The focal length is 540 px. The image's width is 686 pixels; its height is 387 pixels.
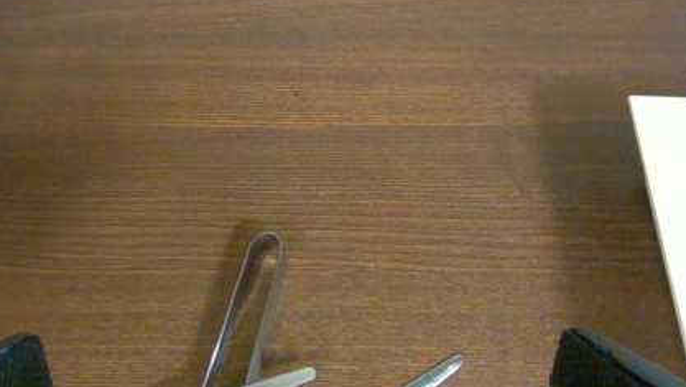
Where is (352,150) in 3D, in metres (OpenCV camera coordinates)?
(0.006, -0.030, 0.367)

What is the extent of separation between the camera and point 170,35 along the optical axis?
41.2cm

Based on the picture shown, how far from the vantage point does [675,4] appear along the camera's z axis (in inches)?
16.69

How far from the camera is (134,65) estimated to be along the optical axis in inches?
15.70

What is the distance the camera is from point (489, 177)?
36.0 cm

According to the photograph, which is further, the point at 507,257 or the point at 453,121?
the point at 453,121

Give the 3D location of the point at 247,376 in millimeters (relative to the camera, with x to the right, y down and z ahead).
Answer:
(-55, 103, 303)

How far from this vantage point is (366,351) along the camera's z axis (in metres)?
0.311

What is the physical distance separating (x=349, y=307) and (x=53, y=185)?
218 millimetres

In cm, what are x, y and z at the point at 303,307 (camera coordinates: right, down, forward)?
(-2.4, 6.8, 32.2)

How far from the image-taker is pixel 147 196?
351mm

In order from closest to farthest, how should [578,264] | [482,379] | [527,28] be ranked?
1. [482,379]
2. [578,264]
3. [527,28]

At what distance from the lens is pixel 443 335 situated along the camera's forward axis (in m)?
0.316

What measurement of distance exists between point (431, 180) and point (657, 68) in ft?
0.629

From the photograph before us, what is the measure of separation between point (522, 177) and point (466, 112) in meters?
0.059

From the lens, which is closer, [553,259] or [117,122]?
[553,259]

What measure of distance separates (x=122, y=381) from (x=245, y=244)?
4.16 inches

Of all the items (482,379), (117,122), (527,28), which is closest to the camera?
(482,379)

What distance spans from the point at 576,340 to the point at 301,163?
281mm

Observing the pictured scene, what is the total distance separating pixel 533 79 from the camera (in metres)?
0.393

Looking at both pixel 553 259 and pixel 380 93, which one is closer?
pixel 553 259

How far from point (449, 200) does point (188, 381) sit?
0.194 metres

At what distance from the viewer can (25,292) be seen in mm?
323
